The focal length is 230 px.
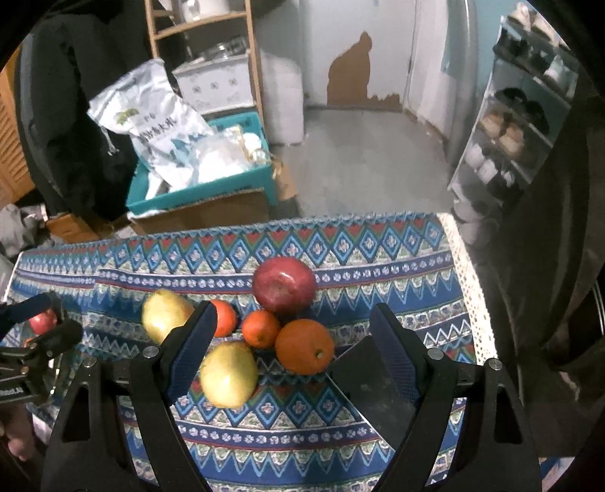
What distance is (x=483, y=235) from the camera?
70.2cm

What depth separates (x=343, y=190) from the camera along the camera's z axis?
0.920m

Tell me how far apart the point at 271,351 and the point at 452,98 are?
5.103 feet

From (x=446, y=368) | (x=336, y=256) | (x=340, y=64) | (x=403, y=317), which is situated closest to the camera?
(x=446, y=368)

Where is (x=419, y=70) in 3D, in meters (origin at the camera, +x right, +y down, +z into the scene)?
(0.838, -1.144, 1.041)

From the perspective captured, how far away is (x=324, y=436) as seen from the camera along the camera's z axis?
196 mm

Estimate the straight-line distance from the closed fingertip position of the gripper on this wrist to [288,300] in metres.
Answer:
0.119

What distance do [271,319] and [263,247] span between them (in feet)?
0.353

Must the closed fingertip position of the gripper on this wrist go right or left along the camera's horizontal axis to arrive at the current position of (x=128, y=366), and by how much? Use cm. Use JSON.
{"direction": "left", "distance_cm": 6.2}

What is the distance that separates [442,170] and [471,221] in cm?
38.6

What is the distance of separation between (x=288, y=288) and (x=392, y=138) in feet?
4.166

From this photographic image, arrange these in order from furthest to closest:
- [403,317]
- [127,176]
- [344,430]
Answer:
[127,176] → [403,317] → [344,430]

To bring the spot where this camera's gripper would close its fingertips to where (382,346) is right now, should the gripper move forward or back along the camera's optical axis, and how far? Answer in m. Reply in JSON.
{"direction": "back", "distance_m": 0.038}

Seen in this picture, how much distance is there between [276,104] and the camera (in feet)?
3.014

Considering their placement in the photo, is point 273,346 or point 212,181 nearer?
point 273,346

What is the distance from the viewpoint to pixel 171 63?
0.571 m

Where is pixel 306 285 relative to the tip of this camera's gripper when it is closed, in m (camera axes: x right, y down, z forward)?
(0.014, 0.007, 0.119)

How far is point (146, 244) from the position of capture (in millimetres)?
328

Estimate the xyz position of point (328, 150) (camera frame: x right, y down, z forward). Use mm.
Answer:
(176, -468, 1088)

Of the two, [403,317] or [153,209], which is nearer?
[403,317]

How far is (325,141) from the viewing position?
44.78 inches

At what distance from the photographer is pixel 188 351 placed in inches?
3.06

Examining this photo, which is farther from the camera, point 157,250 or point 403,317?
point 157,250

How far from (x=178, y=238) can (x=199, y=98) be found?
48.1 centimetres

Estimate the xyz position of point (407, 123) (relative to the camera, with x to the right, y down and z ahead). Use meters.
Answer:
(0.775, -0.821, 1.282)

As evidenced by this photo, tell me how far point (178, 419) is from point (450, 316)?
373 mm

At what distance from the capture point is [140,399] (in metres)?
0.047
